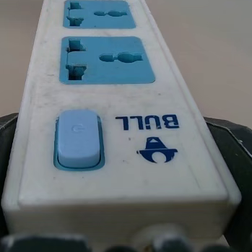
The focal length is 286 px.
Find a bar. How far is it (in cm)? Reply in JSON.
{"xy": [103, 81], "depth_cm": 9.1}
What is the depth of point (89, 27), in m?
0.123
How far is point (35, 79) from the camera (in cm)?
9.2
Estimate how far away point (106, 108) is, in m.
0.080
